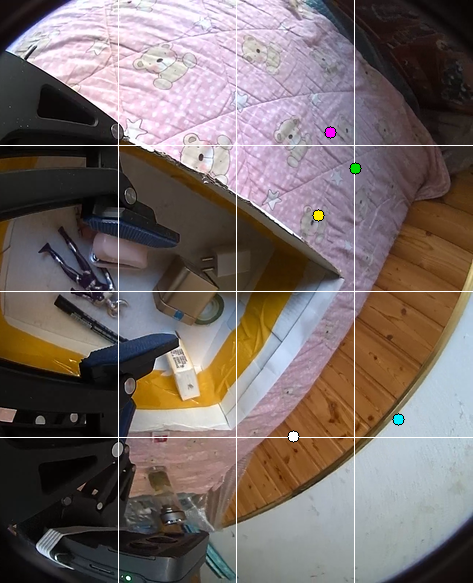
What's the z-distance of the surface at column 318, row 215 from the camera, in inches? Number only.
11.8
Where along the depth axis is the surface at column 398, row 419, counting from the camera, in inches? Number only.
12.8
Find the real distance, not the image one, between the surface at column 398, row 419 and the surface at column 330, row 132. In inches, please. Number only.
22.1
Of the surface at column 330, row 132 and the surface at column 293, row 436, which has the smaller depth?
surface at column 330, row 132
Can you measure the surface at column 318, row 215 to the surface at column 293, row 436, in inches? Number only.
22.8
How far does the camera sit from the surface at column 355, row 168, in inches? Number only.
11.5
